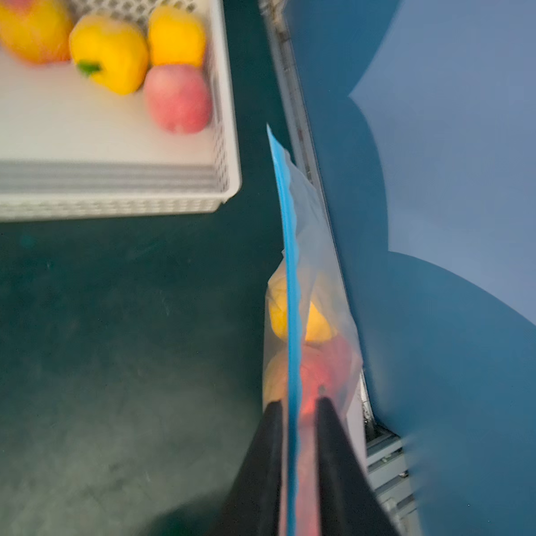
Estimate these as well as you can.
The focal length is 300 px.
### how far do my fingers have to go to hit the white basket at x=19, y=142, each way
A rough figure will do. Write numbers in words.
left: thirty-one centimetres, up: four centimetres, forward: twenty-eight centimetres

